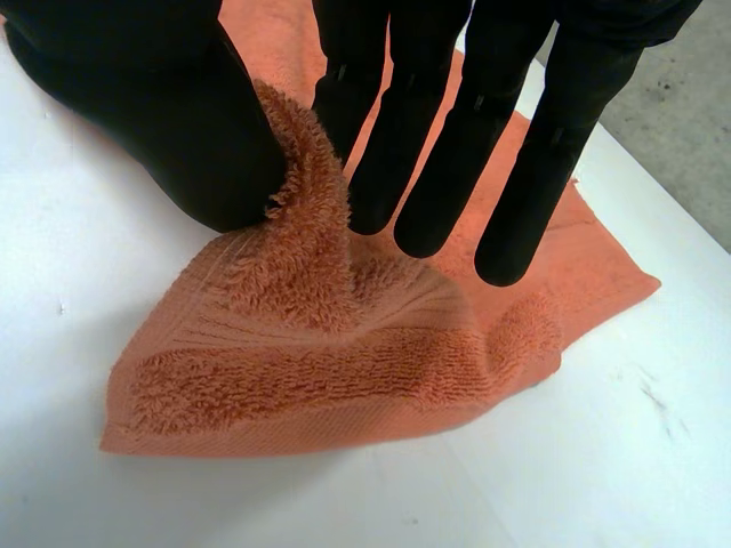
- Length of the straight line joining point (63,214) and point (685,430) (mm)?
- 338 mm
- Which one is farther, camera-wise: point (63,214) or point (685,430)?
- point (685,430)
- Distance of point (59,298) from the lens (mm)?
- 143 mm
